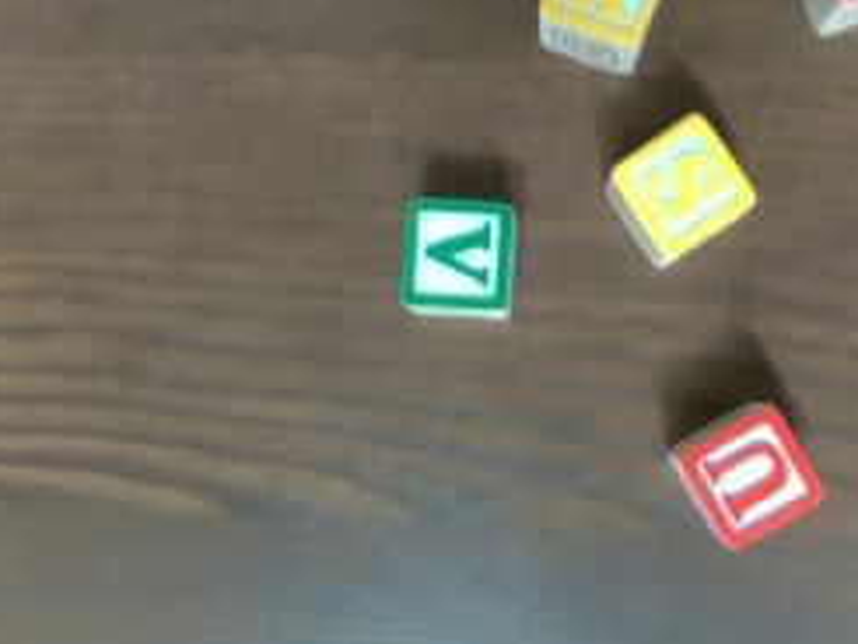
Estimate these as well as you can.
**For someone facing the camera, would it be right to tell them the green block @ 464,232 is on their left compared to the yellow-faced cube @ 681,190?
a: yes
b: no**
b

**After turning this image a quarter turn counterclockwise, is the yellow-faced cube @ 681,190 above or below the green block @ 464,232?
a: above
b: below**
a

